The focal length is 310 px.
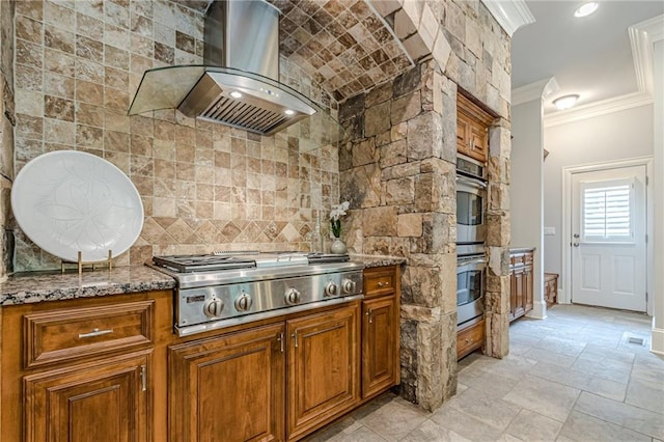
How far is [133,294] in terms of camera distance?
107cm

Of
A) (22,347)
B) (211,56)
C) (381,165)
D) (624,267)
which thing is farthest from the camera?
(624,267)

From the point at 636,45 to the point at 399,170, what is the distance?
327 centimetres

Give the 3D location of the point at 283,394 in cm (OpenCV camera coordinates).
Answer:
(-23, 82, 146)

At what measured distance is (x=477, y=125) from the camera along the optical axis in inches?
107

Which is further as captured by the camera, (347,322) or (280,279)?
(347,322)

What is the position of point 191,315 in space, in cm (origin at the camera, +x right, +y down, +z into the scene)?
(-53, 36, 115)

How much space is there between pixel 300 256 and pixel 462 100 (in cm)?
181

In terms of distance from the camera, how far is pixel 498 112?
2.71 m

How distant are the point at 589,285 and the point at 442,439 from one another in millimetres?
4518

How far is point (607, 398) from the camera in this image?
2053 mm

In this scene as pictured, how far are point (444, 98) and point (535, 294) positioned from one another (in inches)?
130

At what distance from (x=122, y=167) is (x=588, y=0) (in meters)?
3.80

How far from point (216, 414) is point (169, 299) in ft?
1.69

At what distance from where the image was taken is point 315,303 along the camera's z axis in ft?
5.13

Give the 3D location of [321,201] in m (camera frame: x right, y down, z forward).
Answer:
(-0.09, -0.16, 2.49)

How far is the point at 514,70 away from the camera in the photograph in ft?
12.5

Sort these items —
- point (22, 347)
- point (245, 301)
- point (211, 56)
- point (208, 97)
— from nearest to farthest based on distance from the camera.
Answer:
1. point (22, 347)
2. point (245, 301)
3. point (208, 97)
4. point (211, 56)

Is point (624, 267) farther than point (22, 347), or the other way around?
point (624, 267)

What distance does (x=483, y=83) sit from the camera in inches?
99.4

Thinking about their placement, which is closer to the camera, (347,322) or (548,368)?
(347,322)

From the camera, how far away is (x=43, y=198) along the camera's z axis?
1.32 m

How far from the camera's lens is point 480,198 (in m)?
2.78
